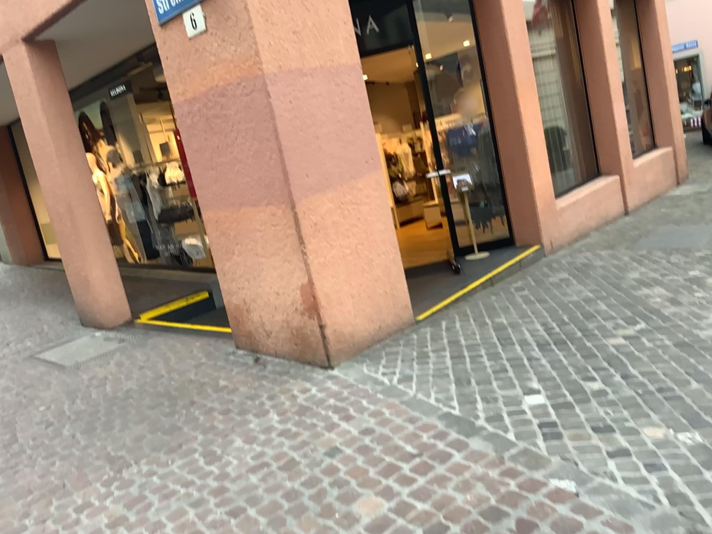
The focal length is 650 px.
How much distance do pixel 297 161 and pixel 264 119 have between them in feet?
1.05

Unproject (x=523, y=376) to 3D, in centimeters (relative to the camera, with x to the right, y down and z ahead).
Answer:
(90, 58, 348)

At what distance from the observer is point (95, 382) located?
14.9ft

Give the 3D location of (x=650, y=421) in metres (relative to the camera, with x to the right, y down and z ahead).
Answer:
(1.25, 0.66, 2.77)

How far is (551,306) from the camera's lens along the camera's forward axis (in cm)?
475

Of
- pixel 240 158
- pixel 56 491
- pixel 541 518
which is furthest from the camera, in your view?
pixel 240 158

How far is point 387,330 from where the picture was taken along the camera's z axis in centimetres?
451

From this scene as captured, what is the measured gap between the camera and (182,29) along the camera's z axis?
4093mm

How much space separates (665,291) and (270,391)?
295 cm

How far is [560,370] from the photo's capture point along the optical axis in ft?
11.5

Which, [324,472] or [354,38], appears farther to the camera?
[354,38]

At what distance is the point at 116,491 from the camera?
3.02 m

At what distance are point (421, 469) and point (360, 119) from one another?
254cm

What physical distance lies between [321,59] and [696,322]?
286 centimetres

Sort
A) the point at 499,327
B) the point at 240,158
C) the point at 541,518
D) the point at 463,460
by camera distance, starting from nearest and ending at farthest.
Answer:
the point at 541,518 → the point at 463,460 → the point at 240,158 → the point at 499,327

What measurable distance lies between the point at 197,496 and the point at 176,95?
266 cm

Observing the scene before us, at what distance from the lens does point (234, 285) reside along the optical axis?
451cm

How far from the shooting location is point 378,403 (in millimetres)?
3421

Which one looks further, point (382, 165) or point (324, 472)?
point (382, 165)

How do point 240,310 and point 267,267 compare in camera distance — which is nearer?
point 267,267

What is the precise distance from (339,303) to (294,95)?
1325 millimetres

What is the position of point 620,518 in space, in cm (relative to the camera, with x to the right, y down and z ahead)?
(87, 83, 216)

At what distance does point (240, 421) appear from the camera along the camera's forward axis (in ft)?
11.5
